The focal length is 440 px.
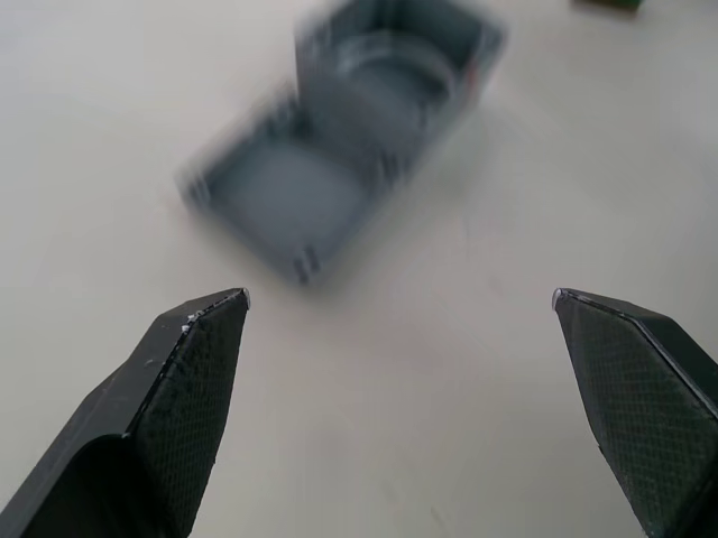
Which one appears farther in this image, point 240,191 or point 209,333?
point 240,191

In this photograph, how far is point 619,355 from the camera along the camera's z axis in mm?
76

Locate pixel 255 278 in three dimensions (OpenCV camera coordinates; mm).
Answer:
(-45, 6, 190)

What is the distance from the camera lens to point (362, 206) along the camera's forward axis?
20.6 centimetres

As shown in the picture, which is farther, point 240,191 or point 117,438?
point 240,191

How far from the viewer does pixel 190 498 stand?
6.8cm

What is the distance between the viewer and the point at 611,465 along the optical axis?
0.263 ft

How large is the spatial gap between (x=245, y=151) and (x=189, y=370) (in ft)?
0.535

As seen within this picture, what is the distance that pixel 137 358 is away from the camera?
0.065 m

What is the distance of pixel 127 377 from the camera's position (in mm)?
62

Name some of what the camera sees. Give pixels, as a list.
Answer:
- lid (286, 197)

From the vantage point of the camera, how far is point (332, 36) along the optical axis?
0.730ft

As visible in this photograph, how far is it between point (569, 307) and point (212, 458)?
0.079 metres

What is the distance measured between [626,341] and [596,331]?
0.010 meters

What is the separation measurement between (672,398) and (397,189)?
0.558 feet

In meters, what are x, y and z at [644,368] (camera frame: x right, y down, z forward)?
(0.045, 0.016, 0.069)

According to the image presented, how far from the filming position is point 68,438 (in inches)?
2.18

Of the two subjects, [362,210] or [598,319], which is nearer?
[598,319]
